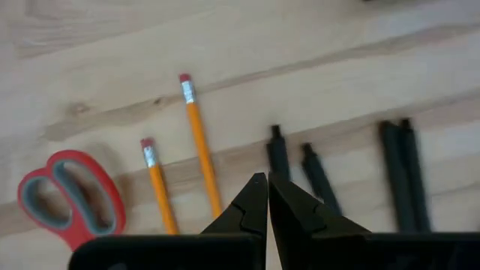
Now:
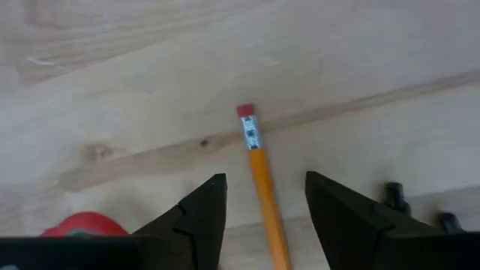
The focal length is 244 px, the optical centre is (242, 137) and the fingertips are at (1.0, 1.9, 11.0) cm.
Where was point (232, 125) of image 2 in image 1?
[175, 89]
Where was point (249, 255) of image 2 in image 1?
[189, 182]
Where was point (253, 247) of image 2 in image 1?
[192, 175]
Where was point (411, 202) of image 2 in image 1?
[289, 137]
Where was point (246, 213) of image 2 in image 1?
[186, 150]
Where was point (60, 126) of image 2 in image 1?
[49, 90]
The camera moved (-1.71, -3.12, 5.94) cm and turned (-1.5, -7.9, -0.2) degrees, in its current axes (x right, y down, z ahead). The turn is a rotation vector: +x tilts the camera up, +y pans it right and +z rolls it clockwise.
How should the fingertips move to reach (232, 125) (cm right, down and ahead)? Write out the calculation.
In image 1: (175, 89)
Lens distortion: small
Without the rotation = (175, 89) rotated by (1.5, 7.9, 0.2) degrees = (210, 84)
Shift in y = 84 - 125 = -41 px
Pixels from centre = 84 - 137 = -53 px
Depth = (focal length * move down - pixels from centre * move ahead) / shift = (244 * (-3.12) - (-53) * 5.94) / (-41) = (-761.28 - (-314.82)) / (-41) = -446.46 / (-41) = 10.9 cm
Right of the camera = (x - centre x) * depth / focal length = (232 - 242) * 10.9 / 244 = -0.4 cm
Down from the camera = (y - centre y) * depth / focal length = (125 - 137) * 10.9 / 244 = -0.5 cm
From the fingertips = (right, down, depth) - fingertips = (-0.4, -0.5, 10.9) - (1.0, 1.9, 11.0) = (-1.4, -2.4, -0.1) cm
Between the fingers? no
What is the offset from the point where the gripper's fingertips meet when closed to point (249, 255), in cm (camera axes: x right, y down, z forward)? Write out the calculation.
In image 1: (189, 182)
Lens distortion: small
Without the rotation = (189, 182) rotated by (1.5, 7.9, 0.2) degrees = (223, 174)
Shift in y = 174 - 255 = -81 px
Pixels from centre = 174 - 137 = 37 px
Depth = (focal length * move down - pixels from centre * move ahead) / shift = (244 * (-3.12) - 37 * 5.94) / (-81) = (-761.28 - 219.78) / (-81) = -981.06 / (-81) = 12.1 cm
Right of the camera = (x - centre x) * depth / focal length = (249 - 242) * 12.1 / 244 = 0.3 cm
Down from the camera = (y - centre y) * depth / focal length = (255 - 137) * 12.1 / 244 = 5.9 cm
From the fingertips = (right, down, depth) - fingertips = (0.3, 5.9, 12.1) - (1.0, 1.9, 11.0) = (-0.7, 4.0, 1.1) cm
Between the fingers? no
